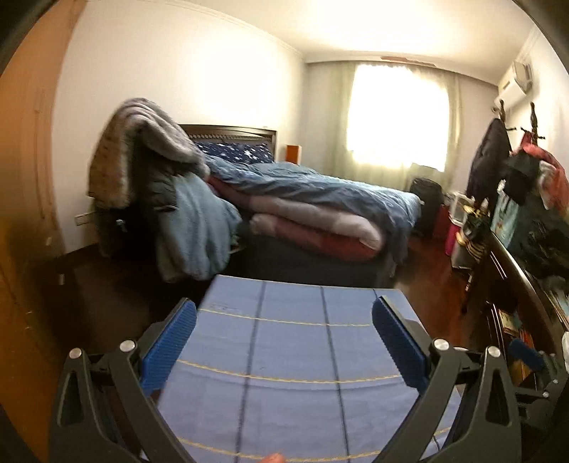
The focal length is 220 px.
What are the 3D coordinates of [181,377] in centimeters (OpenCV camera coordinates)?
(-18.8, 25.5, 30.6)

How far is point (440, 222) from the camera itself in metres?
2.343

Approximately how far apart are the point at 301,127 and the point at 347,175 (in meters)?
1.148

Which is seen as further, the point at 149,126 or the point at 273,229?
the point at 273,229

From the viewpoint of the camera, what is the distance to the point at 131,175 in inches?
20.48

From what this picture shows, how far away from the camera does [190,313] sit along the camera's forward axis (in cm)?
11.0

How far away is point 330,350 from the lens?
409 millimetres

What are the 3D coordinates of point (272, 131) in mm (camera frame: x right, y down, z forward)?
(-181, -1512, 2905)

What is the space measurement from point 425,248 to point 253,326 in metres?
2.460

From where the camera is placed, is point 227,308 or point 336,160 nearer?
point 227,308

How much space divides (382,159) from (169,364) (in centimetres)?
334.0

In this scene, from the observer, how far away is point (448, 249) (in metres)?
2.066

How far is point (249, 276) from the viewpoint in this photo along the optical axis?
3.385ft

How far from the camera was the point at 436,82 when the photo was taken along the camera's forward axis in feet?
6.300

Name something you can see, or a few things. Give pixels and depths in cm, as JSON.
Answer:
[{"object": "blue duvet", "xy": [320, 191], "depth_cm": 80.0}, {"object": "blue checked cloth", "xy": [291, 348], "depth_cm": 40.8}]

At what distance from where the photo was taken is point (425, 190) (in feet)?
7.673

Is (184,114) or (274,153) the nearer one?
(184,114)

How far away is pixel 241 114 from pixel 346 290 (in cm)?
259.0
